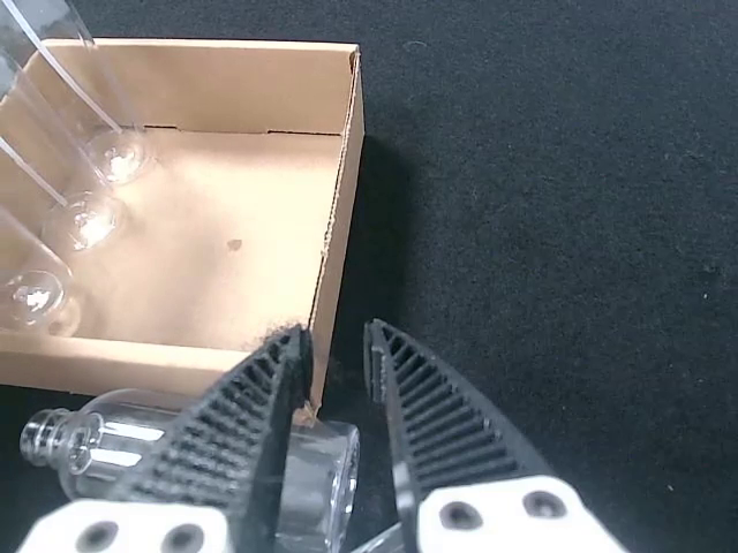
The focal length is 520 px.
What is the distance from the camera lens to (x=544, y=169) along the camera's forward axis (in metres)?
0.250

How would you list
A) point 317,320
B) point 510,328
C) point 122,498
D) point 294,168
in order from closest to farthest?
point 122,498, point 317,320, point 510,328, point 294,168

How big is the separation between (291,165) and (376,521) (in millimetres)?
165

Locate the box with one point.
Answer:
[334, 220]

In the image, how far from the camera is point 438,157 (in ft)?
0.848

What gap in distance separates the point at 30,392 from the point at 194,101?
0.150 m

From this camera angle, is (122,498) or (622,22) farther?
(622,22)

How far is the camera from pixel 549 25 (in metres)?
0.300

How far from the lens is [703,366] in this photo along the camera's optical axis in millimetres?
197

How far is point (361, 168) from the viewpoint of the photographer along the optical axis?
25.9 centimetres

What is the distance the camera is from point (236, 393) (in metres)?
0.105

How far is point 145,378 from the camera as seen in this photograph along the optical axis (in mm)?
180

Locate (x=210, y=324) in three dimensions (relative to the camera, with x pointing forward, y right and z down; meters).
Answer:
(0.221, -0.064, 0.023)

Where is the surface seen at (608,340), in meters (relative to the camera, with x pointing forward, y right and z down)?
(0.205, 0.096, 0.028)

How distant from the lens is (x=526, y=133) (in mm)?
262

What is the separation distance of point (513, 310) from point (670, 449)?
72 millimetres

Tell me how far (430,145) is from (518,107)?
5.1 cm

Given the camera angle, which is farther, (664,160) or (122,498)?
(664,160)
